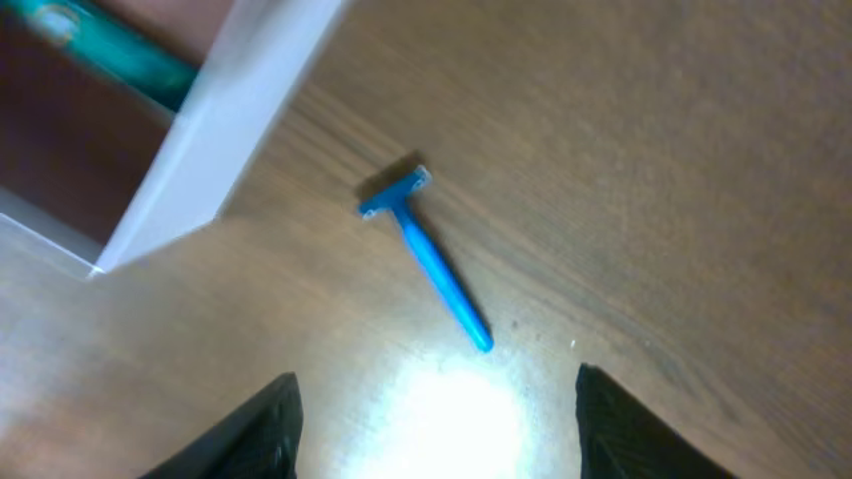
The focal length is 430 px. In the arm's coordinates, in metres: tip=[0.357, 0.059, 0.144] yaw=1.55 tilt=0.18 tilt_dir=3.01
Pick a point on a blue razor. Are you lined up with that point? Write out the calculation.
Blue razor: at (389, 201)
Where the gripper would land: (418, 234)
Error right in the picture ≈ -0.016 m
Error up in the picture ≈ 0.017 m
Picture right, in the arm's axes = (cos(yaw), sin(yaw)) = (cos(1.55), sin(1.55)) = (0.021, 1.000)
Picture up, in the arm's axes = (-sin(yaw), cos(yaw)) = (-1.000, 0.021)
Move = error right × picture right + error up × picture up = -0.016 × (0.021, 1.000) + 0.017 × (-1.000, 0.021) = (-0.017, -0.016) m
Goal = tip + move = (0.357, 0.059) + (-0.017, -0.016) = (0.340, 0.043) m
Distance to move = √((-0.017)² + (-0.016)²) = 0.023 m
Lined up (within 0.02 m)? 0.023 ≥ 0.02, so no
